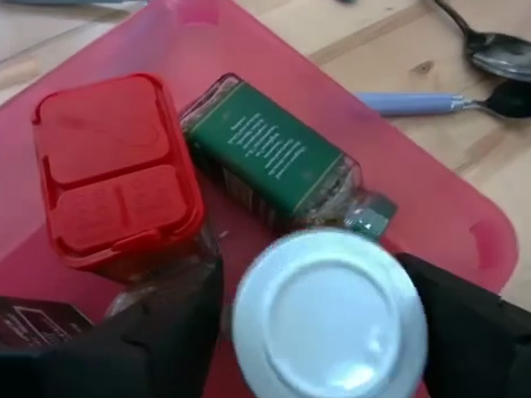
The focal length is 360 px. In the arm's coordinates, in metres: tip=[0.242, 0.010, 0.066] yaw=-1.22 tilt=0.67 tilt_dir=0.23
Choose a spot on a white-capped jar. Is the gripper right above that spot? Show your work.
White-capped jar: at (328, 320)
Spot straight below the gripper: (308, 268)
Gap right in the picture ≈ -0.001 m
Gap up in the picture ≈ -0.015 m
Picture right, in the arm's axes = (cos(yaw), sin(yaw)) = (cos(-1.22), sin(-1.22)) = (0.344, -0.939)
Picture up, in the arm's axes = (-sin(yaw), cos(yaw)) = (0.939, 0.344)
Move = gap right × picture right + gap up × picture up = -0.001 × (0.344, -0.939) + (-0.015) × (0.939, 0.344) = (-0.014, -0.004) m
Goal = tip + move = (0.242, 0.010) + (-0.014, -0.004) = (0.228, 0.006) m
Length of the move = √((-0.014)² + (-0.004)²) = 0.015 m
Lined up (within 0.02 m)? 0.015 < 0.02, so yes
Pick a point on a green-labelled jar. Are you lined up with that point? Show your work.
Green-labelled jar: at (272, 151)
Spot straight below the gripper: (308, 268)
Gap right in the picture ≈ -0.008 m
Gap up in the picture ≈ 0.058 m
Picture right, in the arm's axes = (cos(yaw), sin(yaw)) = (cos(-1.22), sin(-1.22)) = (0.344, -0.939)
Picture up, in the arm's axes = (-sin(yaw), cos(yaw)) = (0.939, 0.344)
Move = gap right × picture right + gap up × picture up = -0.008 × (0.344, -0.939) + 0.058 × (0.939, 0.344) = (0.052, 0.027) m
Goal = tip + move = (0.242, 0.010) + (0.052, 0.027) = (0.294, 0.037) m
Length of the move = √(0.052² + 0.027²) = 0.059 m
Lined up (within 0.02 m)? 0.059 ≥ 0.02, so no
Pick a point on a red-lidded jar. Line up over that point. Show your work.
Red-lidded jar: at (117, 168)
Spot straight below the gripper: (308, 268)
Gap right in the picture ≈ -0.060 m
Gap up in the picture ≈ 0.031 m
Picture right, in the arm's axes = (cos(yaw), sin(yaw)) = (cos(-1.22), sin(-1.22)) = (0.344, -0.939)
Picture up, in the arm's axes = (-sin(yaw), cos(yaw)) = (0.939, 0.344)
Move = gap right × picture right + gap up × picture up = -0.060 × (0.344, -0.939) + 0.031 × (0.939, 0.344) = (0.008, 0.067) m
Goal = tip + move = (0.242, 0.010) + (0.008, 0.067) = (0.250, 0.077) m
Length of the move = √(0.008² + 0.067²) = 0.067 m
Lined up to begin with (within 0.02 m)? 0.067 ≥ 0.02, so no
